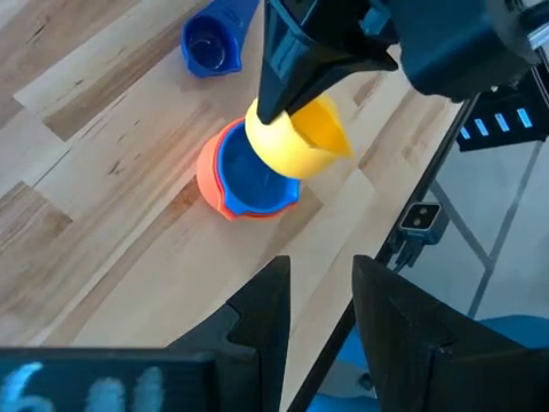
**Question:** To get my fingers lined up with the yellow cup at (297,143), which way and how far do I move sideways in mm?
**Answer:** Looks like 7 millimetres to the left.

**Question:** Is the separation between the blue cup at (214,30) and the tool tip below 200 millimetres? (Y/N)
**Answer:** N

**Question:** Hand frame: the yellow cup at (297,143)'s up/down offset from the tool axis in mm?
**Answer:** A correction of 14 millimetres up.

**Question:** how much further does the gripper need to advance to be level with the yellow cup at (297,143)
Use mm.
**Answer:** Around 139 millimetres to go.

